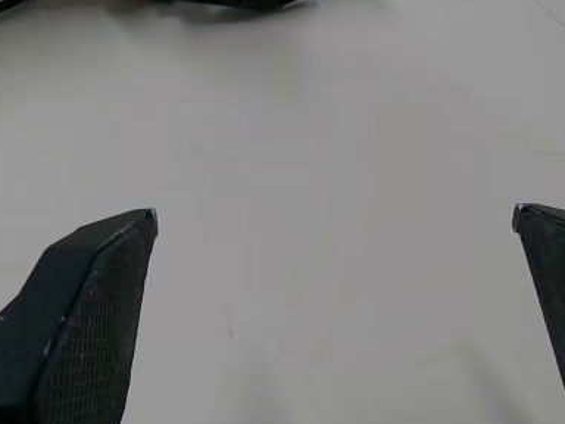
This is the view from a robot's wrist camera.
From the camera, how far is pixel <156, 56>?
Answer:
Pixel <156, 56> sits about 29.2 centimeters away.
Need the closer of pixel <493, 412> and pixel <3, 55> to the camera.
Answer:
Should be pixel <493, 412>.
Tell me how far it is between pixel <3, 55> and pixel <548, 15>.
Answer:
Straight line: 29.4 centimeters.
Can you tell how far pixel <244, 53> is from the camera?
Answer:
29.4 centimeters.
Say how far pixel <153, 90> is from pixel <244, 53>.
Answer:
I'd say 5.2 centimeters.
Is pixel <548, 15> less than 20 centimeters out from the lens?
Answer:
no
